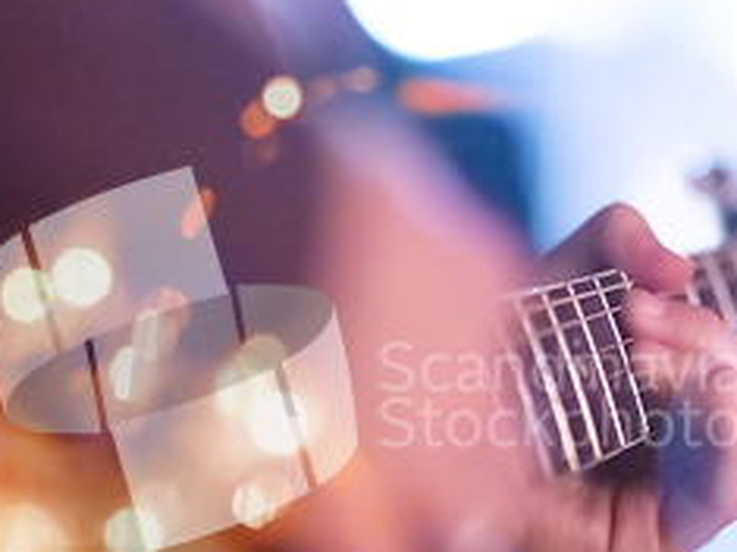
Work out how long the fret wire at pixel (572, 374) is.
48 mm
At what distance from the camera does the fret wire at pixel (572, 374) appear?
348 mm
